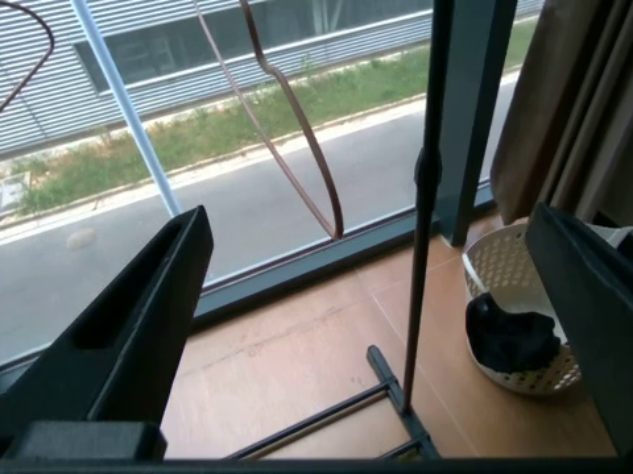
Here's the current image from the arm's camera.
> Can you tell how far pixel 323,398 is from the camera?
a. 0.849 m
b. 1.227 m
b
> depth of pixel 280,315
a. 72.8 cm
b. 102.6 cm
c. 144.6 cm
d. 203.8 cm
c
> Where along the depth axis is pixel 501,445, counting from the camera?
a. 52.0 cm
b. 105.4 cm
b
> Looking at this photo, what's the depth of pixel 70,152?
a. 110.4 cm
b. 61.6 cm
a
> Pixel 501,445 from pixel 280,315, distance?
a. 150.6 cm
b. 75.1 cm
b
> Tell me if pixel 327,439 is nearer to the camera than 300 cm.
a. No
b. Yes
b
